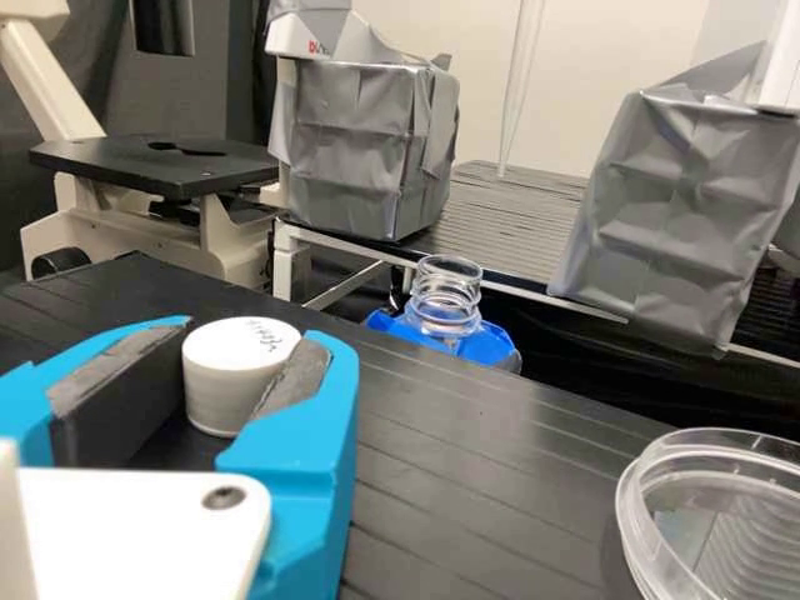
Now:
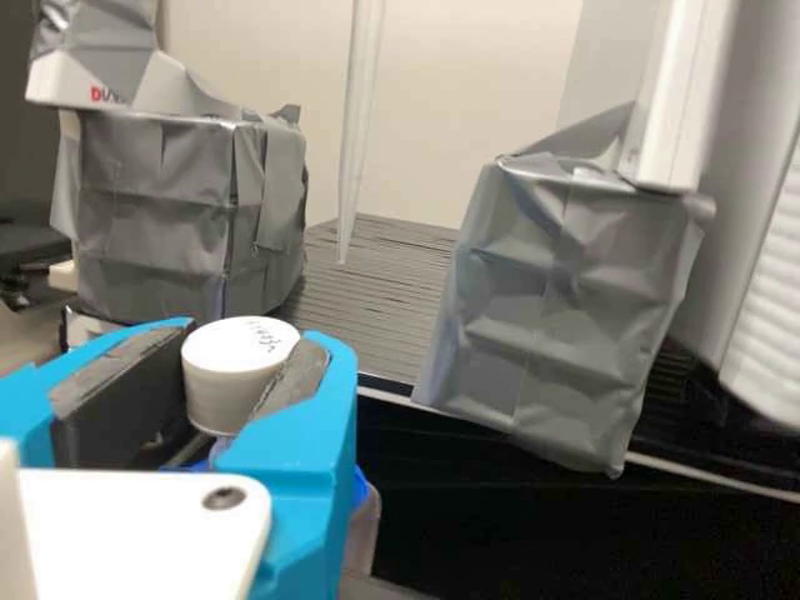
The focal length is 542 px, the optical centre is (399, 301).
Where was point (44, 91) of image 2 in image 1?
[279, 45]
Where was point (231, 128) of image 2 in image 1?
[414, 71]
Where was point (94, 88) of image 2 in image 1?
[311, 42]
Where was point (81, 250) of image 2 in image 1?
[292, 172]
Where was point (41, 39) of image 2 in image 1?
[278, 4]
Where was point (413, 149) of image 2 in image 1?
[530, 109]
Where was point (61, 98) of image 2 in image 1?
[291, 50]
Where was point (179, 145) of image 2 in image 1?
[372, 87]
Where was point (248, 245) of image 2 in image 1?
[416, 169]
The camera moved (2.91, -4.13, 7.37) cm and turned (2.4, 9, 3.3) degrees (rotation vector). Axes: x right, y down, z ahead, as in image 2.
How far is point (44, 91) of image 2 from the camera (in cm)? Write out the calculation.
In image 1: (279, 45)
Lens distortion: small
Without the rotation = (279, 45) rotated by (-2.4, -9, -3.3) degrees = (174, 70)
Disparity in x = 174 - 44 = 130 px
Pixels from centre = 174 - 399 = -225 px
Depth = (focal length * move right - pixels from centre * move ahead) / disparity = (542 * 2.91 - (-225) * 7.37) / 130 = (1577.22 - (-1658.25)) / 130 = 3235.47 / 130 = 24.9 cm
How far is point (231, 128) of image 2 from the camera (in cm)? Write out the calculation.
In image 1: (414, 71)
Lens distortion: small
Without the rotation = (414, 71) rotated by (-2.4, -9, -3.3) degrees = (316, 97)
Disparity in x = 316 - 231 = 85 px
Pixels from centre = 316 - 399 = -83 px
Depth = (focal length * move right - pixels from centre * move ahead) / disparity = (542 * 2.91 - (-83) * 7.37) / 85 = (1577.22 - (-611.71)) / 85 = 2188.93 / 85 = 25.8 cm
